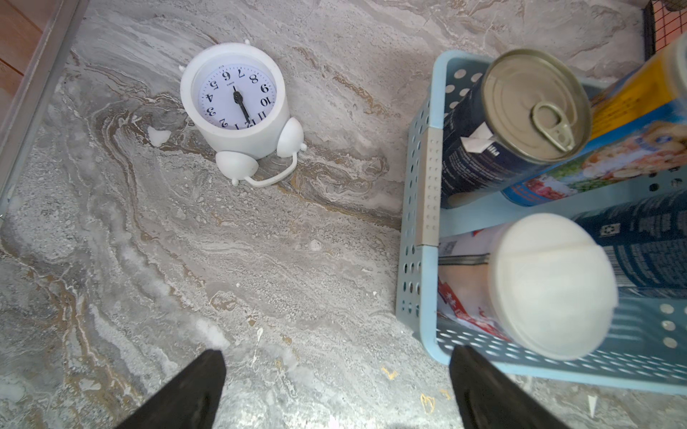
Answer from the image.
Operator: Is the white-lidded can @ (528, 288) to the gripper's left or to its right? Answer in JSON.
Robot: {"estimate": "right"}
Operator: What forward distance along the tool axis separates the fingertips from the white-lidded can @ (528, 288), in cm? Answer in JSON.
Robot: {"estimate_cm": 2.5}
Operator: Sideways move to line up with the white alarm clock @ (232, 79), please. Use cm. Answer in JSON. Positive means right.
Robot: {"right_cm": -9.5}
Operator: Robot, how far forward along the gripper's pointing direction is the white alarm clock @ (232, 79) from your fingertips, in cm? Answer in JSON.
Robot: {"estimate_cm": 18.6}
